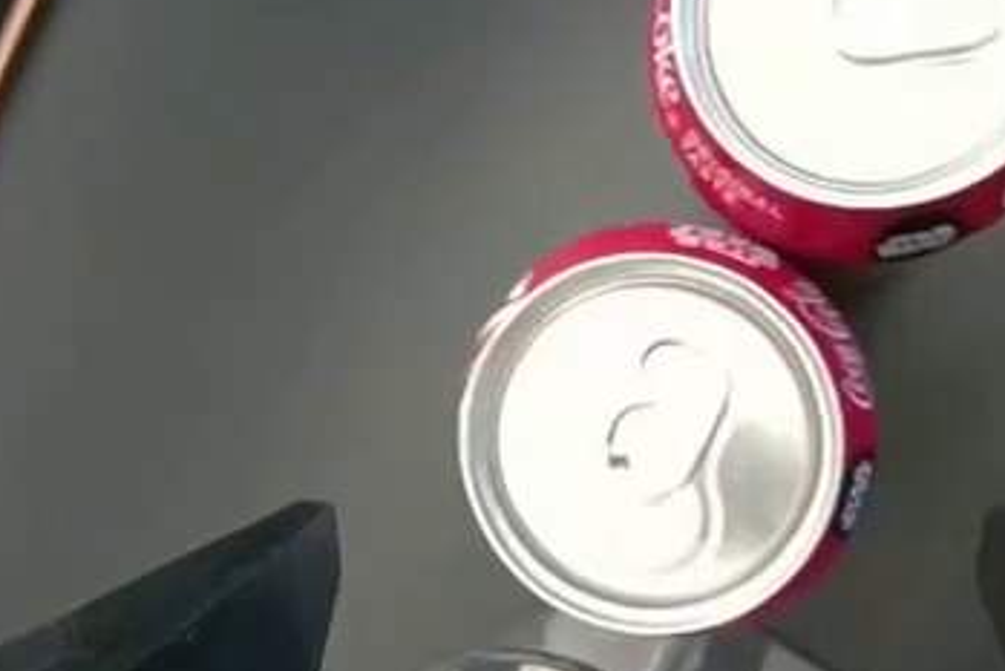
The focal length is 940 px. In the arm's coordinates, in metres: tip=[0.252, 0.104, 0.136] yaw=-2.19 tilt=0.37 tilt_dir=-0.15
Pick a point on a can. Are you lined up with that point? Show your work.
Can: pixel (876, 18)
Where the gripper would land: (686, 526)
Gap right in the picture: about 0.026 m
Gap up in the picture: about 0.067 m
Picture right, in the arm's axes = (cos(yaw), sin(yaw)) = (cos(-2.19), sin(-2.19)) = (-0.580, -0.814)
Picture up, in the arm's axes = (-sin(yaw), cos(yaw)) = (0.814, -0.580)
Move = gap right * picture right + gap up * picture up = 0.026 * (-0.580, -0.814) + 0.067 * (0.814, -0.580) = (0.039, -0.060) m
Target = tip + move = (0.252, 0.104) + (0.039, -0.060) = (0.291, 0.044) m
Distance to move = sqrt(0.039^2 + (-0.060)^2) = 0.072 m
Lined up (within 0.02 m)? 0.072 >= 0.02, so no
